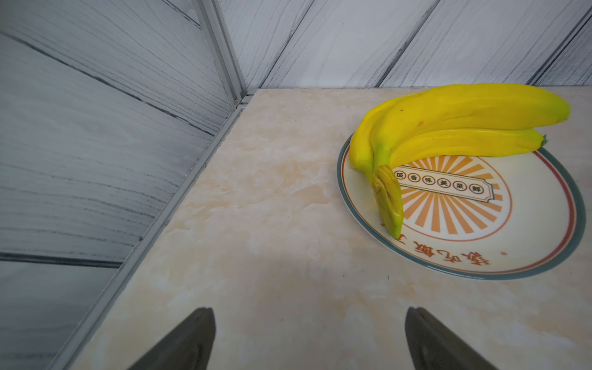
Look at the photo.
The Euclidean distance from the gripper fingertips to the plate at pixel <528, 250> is 0.180 meters.
